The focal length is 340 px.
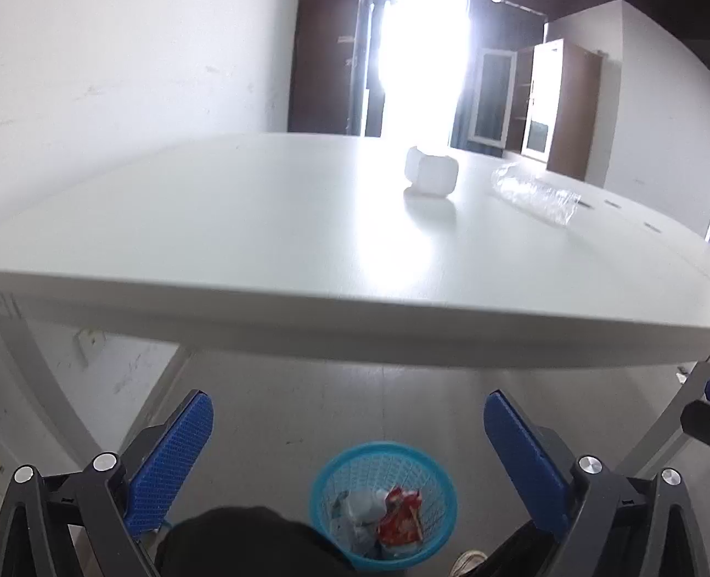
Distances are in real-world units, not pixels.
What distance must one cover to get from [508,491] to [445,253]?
0.885 m

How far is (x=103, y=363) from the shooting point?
645mm

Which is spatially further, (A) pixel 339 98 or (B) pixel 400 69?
(B) pixel 400 69

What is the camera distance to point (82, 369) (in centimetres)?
56.3

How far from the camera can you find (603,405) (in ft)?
3.528

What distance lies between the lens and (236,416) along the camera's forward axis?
949 mm

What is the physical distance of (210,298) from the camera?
0.182 metres

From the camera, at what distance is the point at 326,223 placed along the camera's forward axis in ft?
0.933

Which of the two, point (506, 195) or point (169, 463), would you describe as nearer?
point (169, 463)

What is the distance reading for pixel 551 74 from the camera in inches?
77.34

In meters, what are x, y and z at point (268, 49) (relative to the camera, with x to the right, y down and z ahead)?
(-0.483, -1.374, 1.529)

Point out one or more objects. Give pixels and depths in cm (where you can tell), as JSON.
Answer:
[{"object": "white wall", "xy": [41, 76]}, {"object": "white table", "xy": [288, 246], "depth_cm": 23.8}, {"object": "blue mesh basket", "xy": [383, 504]}, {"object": "clear plastic bottle", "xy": [535, 194]}, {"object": "white crumpled cup", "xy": [431, 170], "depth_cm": 39.9}]

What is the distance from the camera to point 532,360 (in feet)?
0.714

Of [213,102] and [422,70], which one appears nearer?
[213,102]

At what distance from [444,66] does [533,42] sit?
1057mm

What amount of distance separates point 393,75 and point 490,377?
3196mm

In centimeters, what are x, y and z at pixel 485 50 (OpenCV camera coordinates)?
(132.0, -241.1, 259.4)

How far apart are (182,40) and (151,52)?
0.180 m
